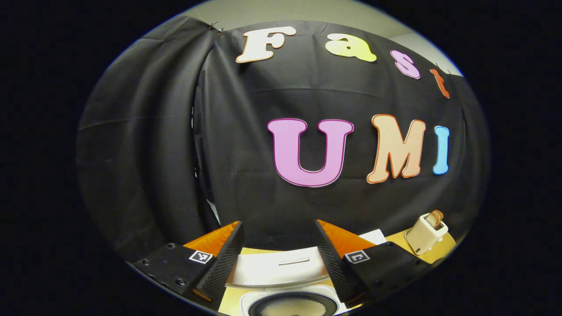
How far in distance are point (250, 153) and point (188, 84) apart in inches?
15.93

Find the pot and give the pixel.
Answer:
(291, 306)

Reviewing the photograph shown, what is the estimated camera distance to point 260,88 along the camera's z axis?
1.523 ft

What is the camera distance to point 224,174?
48.3cm

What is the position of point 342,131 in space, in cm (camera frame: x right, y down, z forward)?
(20.5, -11.1, 43.0)

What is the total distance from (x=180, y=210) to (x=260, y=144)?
1.363 ft

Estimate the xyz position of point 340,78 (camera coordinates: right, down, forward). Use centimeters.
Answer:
(21.2, -33.4, 38.7)

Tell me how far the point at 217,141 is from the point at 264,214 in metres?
0.371

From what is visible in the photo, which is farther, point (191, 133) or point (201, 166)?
point (201, 166)

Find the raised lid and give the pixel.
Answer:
(281, 270)

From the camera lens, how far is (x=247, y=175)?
0.503 meters

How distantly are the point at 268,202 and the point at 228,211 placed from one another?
16.8 centimetres

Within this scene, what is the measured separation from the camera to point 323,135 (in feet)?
1.501

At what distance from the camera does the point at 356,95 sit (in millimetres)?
391

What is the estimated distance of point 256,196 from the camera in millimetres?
518

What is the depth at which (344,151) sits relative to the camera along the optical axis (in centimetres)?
45.0

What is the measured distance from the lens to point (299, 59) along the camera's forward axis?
39.7 cm

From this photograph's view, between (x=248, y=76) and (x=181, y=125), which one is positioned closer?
(x=181, y=125)
